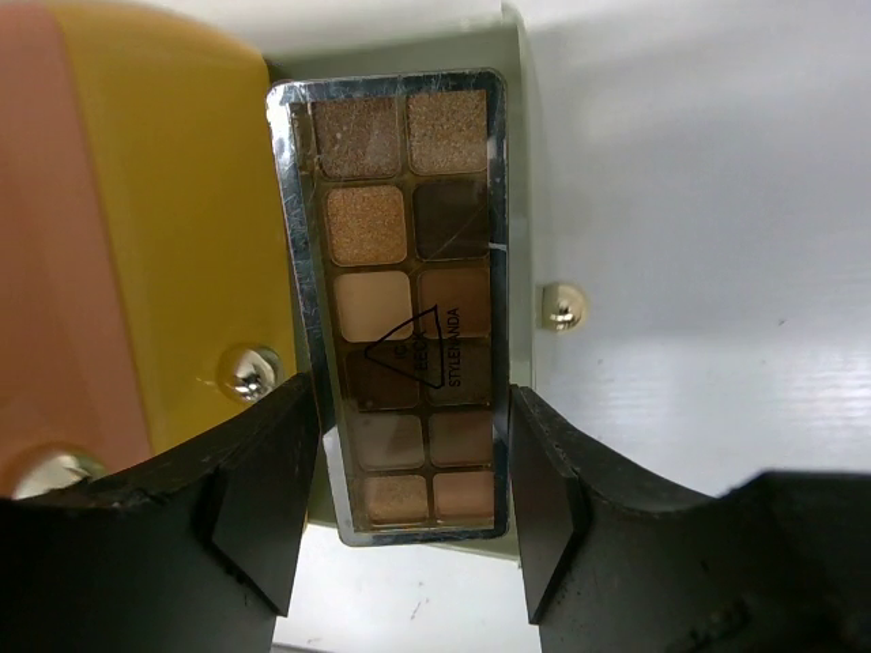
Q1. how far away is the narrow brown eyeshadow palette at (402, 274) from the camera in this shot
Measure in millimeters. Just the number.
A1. 131

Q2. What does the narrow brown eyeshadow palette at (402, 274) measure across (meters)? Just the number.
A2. 0.051

